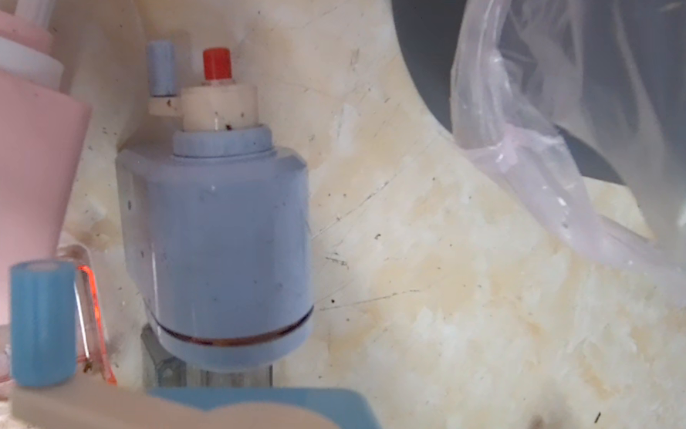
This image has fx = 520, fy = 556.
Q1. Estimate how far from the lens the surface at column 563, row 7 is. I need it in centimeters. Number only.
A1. 14.1

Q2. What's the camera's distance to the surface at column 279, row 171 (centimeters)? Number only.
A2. 15.7

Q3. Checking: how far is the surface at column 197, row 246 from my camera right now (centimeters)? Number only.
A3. 15.1

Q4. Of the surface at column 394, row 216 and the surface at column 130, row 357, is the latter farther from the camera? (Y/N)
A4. N

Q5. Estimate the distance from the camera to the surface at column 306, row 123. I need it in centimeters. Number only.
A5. 25.8

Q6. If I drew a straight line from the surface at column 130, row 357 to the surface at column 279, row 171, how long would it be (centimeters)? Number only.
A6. 13.1

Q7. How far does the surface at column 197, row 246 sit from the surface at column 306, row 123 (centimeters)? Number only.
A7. 12.1

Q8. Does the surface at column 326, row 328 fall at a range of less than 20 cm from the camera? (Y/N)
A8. N

